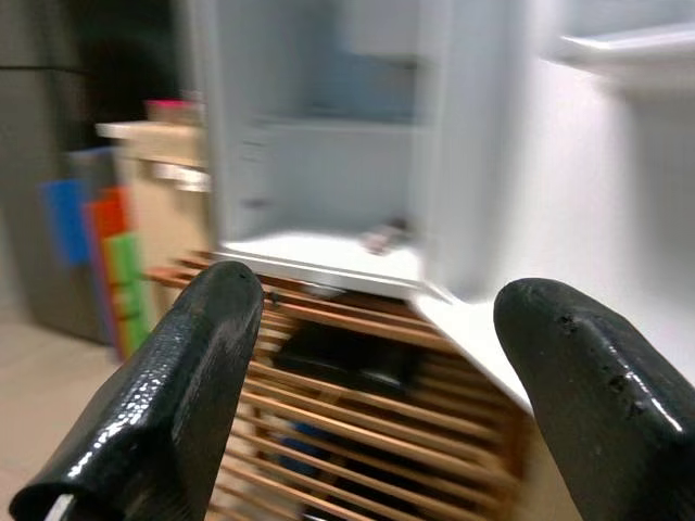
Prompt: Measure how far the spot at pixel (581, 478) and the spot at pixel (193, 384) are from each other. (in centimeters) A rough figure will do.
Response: ~6 cm

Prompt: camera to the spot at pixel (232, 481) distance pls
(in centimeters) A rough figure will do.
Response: Roughly 94 cm from the viewpoint.

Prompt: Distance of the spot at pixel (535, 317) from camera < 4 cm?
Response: no

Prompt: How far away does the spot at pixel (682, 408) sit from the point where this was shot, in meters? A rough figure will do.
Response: Roughly 0.06 m from the viewpoint.

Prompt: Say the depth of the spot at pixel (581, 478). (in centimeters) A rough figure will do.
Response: Roughly 7 cm from the viewpoint.

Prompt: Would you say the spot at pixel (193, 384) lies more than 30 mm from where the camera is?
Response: yes

